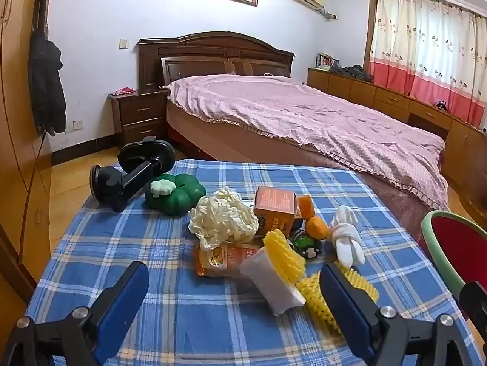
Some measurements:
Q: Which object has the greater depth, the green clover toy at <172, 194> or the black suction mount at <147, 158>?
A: the black suction mount
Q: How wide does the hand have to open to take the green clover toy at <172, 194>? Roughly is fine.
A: 10 cm
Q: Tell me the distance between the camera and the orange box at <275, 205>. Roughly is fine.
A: 27 cm
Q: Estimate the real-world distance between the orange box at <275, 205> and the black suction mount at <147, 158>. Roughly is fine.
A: 26 cm
